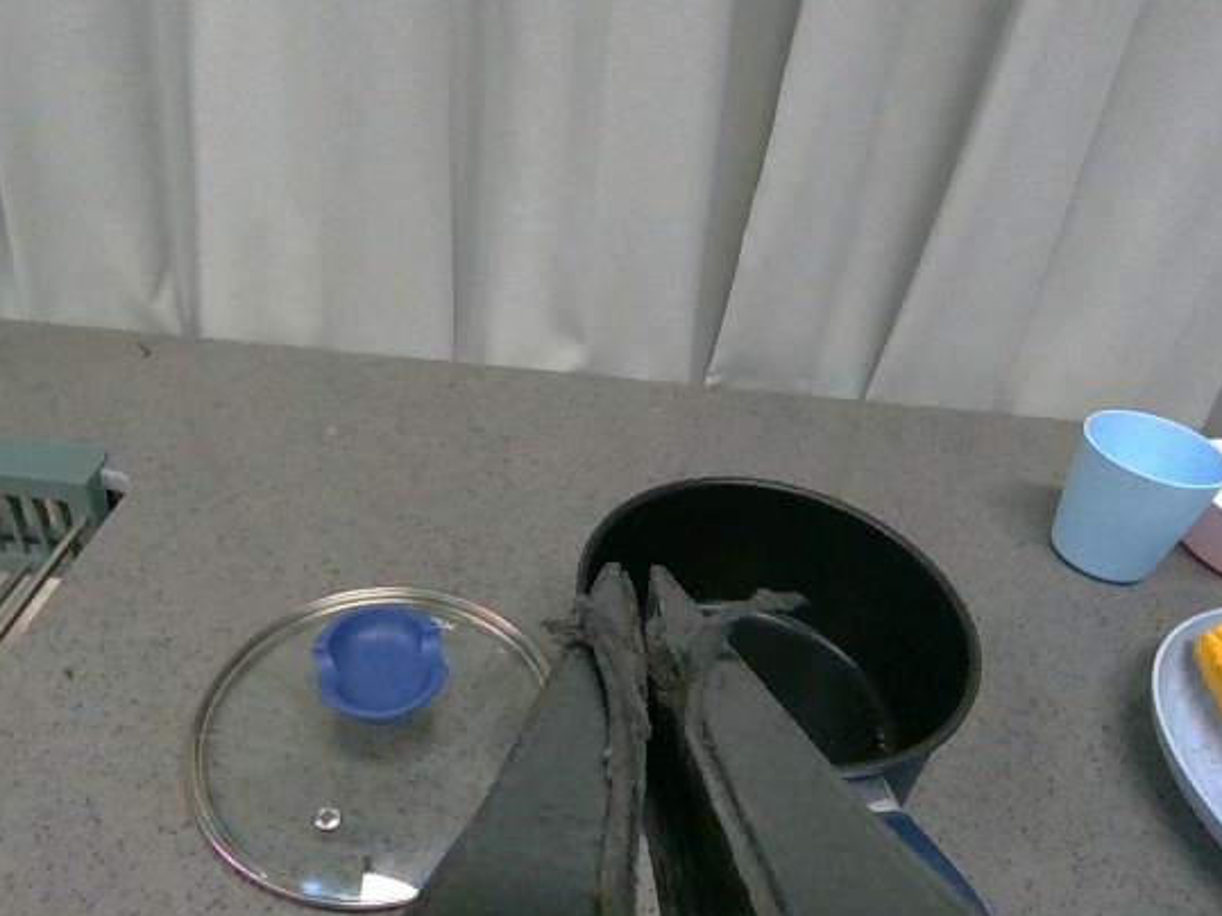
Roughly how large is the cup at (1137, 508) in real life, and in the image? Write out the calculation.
Physical span ~ 10.3 cm
Opposite edges: (1115, 581), (1165, 421)
Span in pixels = sqrt((1165 - 1115)**2 + (581 - 421)**2) = 168 px
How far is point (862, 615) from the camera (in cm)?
44.8
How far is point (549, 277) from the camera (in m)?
0.68
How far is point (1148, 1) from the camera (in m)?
0.55
